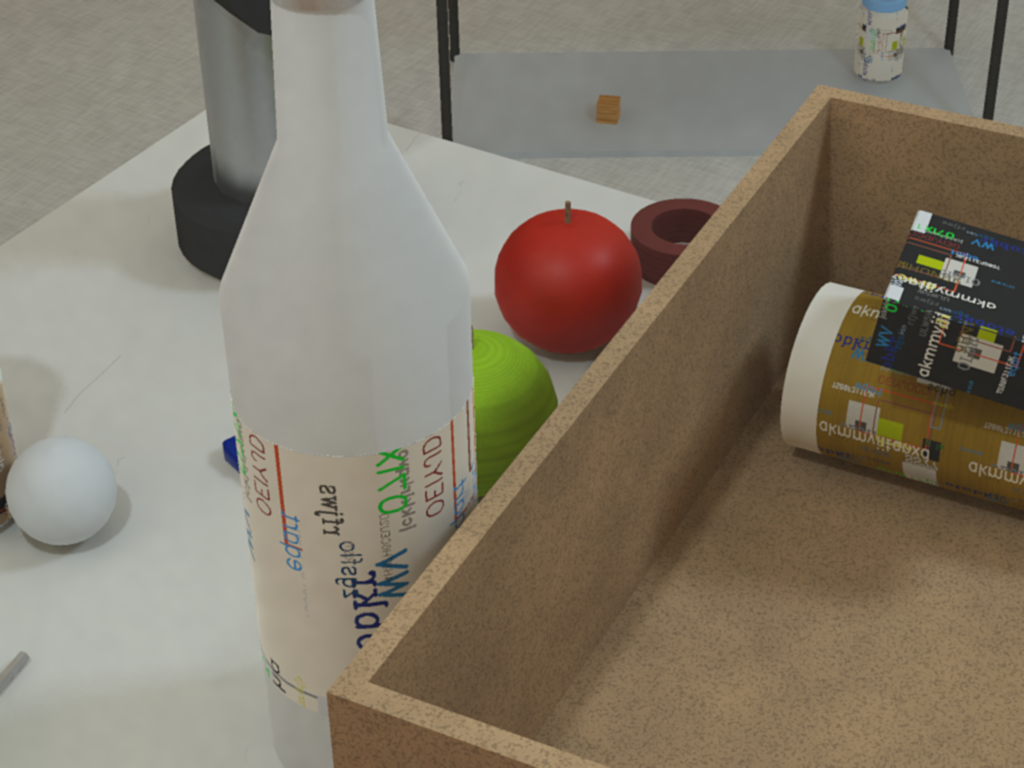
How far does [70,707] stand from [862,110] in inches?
15.59

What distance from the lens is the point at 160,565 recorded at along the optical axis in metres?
0.807

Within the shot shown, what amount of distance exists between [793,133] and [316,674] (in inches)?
12.13

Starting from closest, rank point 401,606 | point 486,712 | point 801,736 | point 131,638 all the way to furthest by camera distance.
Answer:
point 401,606 → point 486,712 → point 801,736 → point 131,638

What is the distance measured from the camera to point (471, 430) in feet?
2.127

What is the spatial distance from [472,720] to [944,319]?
267 mm

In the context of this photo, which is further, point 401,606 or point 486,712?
point 486,712

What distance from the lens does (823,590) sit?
2.570 ft

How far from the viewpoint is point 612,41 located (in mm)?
2793

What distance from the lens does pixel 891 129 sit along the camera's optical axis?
0.851 metres

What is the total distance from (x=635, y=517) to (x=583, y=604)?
45mm

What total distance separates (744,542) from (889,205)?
0.166m

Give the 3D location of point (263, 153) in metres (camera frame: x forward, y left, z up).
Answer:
(0.942, 0.113, 0.105)

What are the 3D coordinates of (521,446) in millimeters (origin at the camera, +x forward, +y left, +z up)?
(805, -4, -24)

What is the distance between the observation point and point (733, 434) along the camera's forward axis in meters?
0.853

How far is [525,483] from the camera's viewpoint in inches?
25.69

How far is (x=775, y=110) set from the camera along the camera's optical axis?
2.608 metres

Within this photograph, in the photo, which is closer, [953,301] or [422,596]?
[422,596]

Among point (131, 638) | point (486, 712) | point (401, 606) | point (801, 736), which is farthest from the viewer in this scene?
point (131, 638)

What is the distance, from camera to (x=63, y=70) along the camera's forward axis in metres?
2.752

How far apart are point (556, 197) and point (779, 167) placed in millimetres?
229

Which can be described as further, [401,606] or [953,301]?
[953,301]

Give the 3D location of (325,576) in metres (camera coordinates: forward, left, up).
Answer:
(0.645, 0.058, -0.060)
